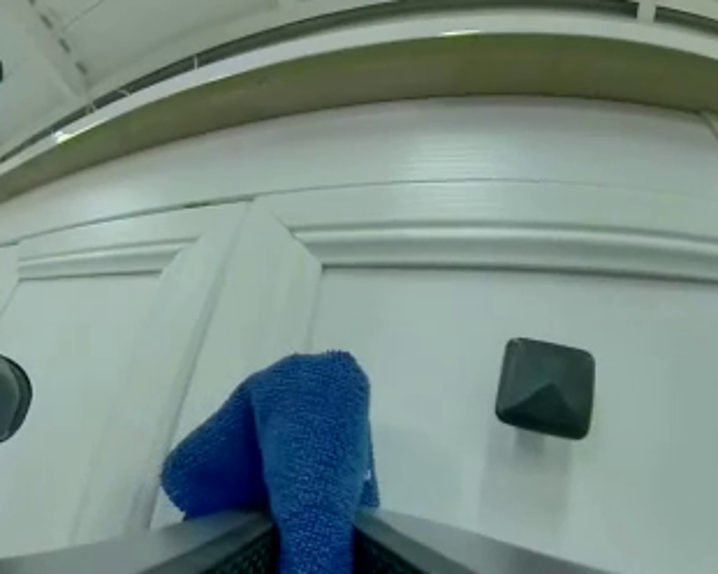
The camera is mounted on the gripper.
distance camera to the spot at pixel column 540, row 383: 4.1 inches
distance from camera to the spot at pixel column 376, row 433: 4.7 inches
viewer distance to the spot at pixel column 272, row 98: 9.7 inches
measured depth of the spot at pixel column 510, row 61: 8.1 inches
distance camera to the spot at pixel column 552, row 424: 3.8 inches
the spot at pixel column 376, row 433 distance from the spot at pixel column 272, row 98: 9.6 inches
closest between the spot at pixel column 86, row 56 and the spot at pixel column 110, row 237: the spot at pixel column 110, row 237
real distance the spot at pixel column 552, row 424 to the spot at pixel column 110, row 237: 11.0 inches
